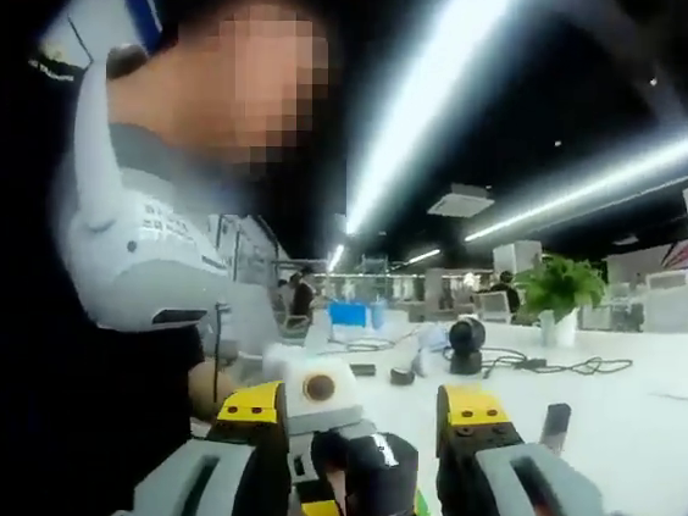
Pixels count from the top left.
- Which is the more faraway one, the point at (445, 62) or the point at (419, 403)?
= point at (445, 62)
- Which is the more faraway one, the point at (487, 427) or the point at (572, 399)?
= point at (572, 399)
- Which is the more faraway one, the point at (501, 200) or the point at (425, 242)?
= point at (425, 242)
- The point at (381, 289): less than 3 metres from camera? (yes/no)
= no
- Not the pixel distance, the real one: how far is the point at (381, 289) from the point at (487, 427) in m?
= 5.61
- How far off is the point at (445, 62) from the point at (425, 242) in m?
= 4.46
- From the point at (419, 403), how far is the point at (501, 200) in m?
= 4.23
